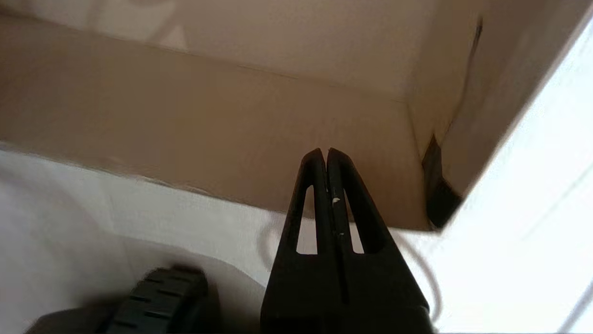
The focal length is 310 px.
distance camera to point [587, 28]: 17.6 cm
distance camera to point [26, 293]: 52.2 cm
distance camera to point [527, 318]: 35.3 cm
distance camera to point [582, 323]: 33.8 cm
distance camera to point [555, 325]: 34.0 cm
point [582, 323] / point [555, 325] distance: 2.9 cm
